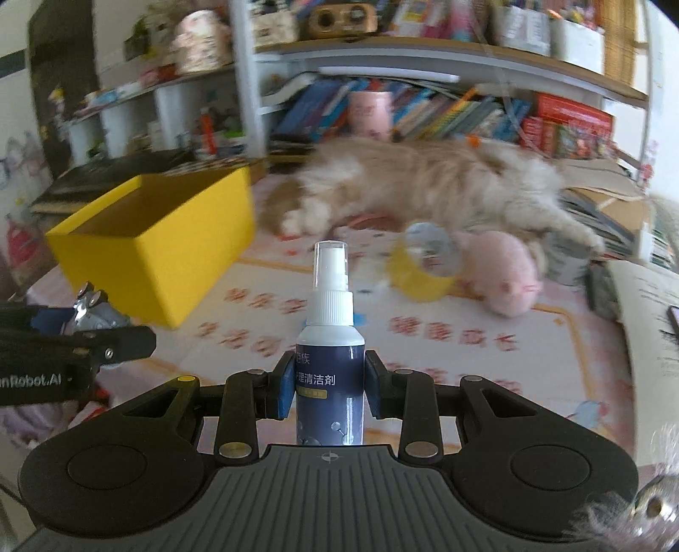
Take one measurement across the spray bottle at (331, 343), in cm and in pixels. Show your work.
Physical span ≈ 2.7 cm
Opposite edges: (296, 342), (364, 344)
Apparent span = √((364 - 296)² + (344 - 342)²) = 68 px
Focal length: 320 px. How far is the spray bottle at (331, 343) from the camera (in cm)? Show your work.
Distance = focal length · physical span / apparent span = 320 · 2.7 / 68 = 12.7 cm
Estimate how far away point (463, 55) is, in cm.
50.6
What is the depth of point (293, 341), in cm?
30.4
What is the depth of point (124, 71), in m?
0.974
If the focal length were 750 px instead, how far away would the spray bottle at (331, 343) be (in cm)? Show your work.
Distance = focal length · physical span / apparent span = 750 · 2.7 / 68 = 29.8 cm
